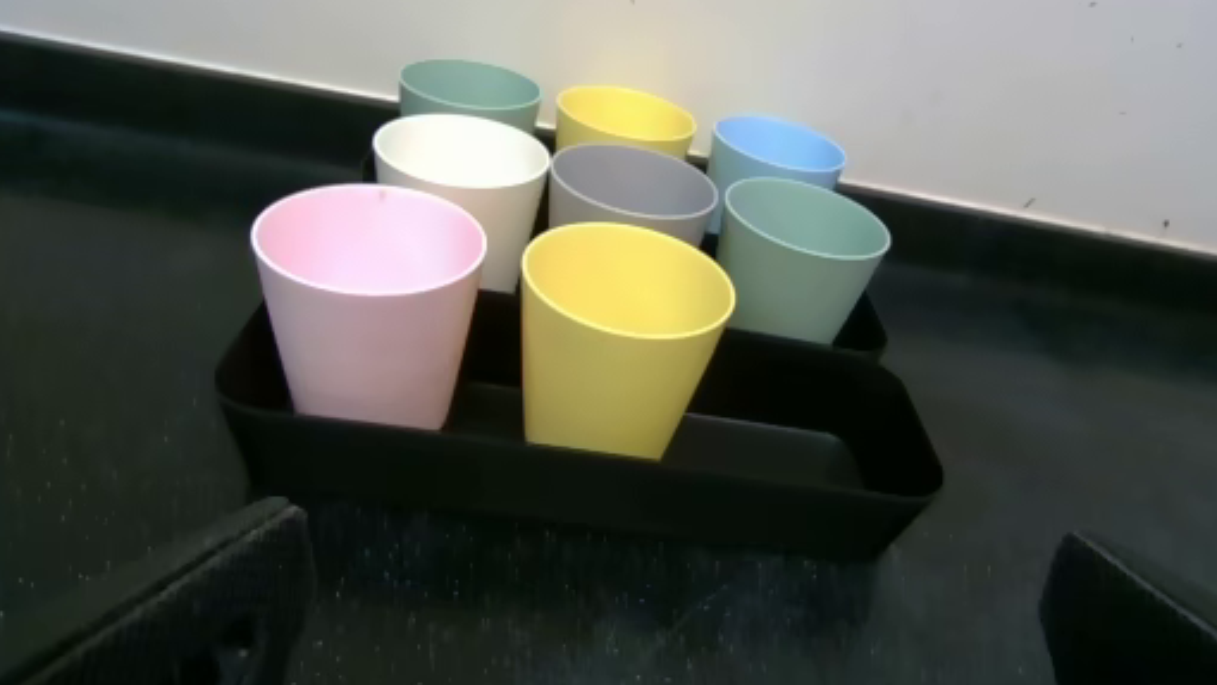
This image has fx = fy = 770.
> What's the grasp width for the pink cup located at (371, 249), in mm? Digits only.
66
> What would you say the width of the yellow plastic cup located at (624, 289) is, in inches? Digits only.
2.6
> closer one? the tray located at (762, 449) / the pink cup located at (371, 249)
pink cup
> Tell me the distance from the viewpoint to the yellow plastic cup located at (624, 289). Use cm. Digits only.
31.2
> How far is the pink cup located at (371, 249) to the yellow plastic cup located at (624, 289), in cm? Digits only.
9.9
